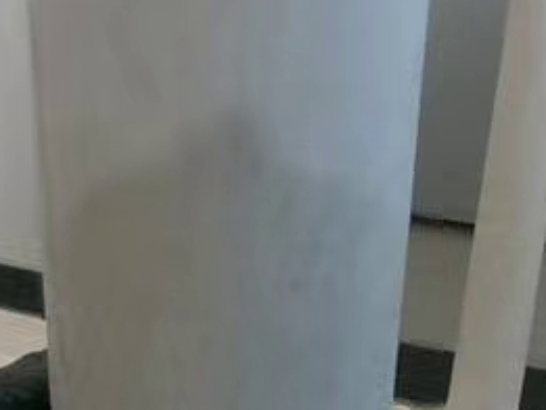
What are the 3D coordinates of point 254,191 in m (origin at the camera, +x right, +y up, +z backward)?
(-0.001, 0.001, -0.063)

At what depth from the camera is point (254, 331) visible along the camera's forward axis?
64 mm

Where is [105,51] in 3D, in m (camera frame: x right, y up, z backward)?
(-0.012, 0.011, -0.063)

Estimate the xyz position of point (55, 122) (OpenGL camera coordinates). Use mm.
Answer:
(-17, 6, -67)

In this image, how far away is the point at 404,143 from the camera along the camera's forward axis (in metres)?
0.07

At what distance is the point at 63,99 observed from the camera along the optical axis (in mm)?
66

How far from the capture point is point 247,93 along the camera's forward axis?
0.06 metres

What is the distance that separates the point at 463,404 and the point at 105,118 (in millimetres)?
395

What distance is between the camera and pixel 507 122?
39.0 centimetres

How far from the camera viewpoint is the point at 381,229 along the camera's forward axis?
68mm

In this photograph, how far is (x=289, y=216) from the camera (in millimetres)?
63

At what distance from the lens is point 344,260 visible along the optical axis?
0.07 metres

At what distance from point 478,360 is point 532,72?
0.468 feet

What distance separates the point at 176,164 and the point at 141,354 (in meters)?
0.01

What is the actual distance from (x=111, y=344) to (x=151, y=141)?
17 millimetres

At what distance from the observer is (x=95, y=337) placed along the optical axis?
68 mm
